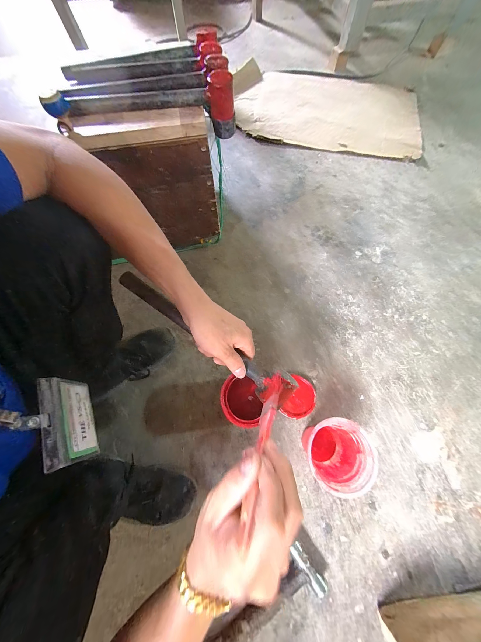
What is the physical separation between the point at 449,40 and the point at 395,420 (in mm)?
1934

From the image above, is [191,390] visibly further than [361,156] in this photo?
No

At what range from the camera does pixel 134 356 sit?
0.489 meters

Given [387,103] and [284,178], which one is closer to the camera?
[284,178]

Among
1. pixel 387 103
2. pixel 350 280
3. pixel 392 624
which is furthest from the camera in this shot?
pixel 387 103

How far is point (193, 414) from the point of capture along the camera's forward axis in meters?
0.503

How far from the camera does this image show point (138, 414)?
501mm

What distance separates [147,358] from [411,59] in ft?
6.670

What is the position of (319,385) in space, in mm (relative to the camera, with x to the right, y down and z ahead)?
(200, 163, 521)

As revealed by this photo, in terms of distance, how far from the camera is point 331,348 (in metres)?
0.554

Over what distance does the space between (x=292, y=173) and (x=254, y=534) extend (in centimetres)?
99.9

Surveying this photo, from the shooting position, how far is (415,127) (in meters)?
0.861

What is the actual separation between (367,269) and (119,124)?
2.289 ft

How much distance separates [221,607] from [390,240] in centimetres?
87.6

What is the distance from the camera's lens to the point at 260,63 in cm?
113.8

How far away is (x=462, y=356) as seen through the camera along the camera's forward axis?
0.544 m

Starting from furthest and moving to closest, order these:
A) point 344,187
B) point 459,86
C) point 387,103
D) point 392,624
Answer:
point 459,86 → point 387,103 → point 344,187 → point 392,624

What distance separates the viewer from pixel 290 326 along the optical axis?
579 mm

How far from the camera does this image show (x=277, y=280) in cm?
63.2

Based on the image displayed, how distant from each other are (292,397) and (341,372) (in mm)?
148

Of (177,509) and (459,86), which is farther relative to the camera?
(459,86)

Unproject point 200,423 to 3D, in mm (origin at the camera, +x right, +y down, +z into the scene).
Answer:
(-95, 243, 492)

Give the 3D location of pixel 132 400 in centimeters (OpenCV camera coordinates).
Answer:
(-26.6, 19.5, 51.1)
